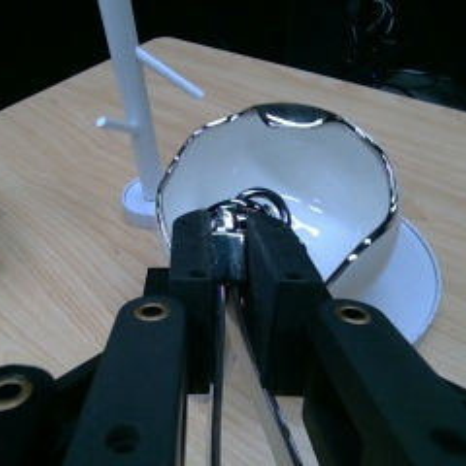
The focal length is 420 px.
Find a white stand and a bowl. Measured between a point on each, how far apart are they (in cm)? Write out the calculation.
White stand: pixel (129, 55), depth ~ 27.8 cm
Bowl: pixel (284, 148), depth ~ 28.3 cm
Offset across the image ~ 12.0 cm
Depth offset = 28.3 - 27.8 = 0.5 cm
Distance = sqrt(offset across the image**2 + depth offset**2) = sqrt(12.0**2 + 0.5**2) = 12.0 cm
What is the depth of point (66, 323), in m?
0.296
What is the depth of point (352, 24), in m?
1.521
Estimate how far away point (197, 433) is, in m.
0.232
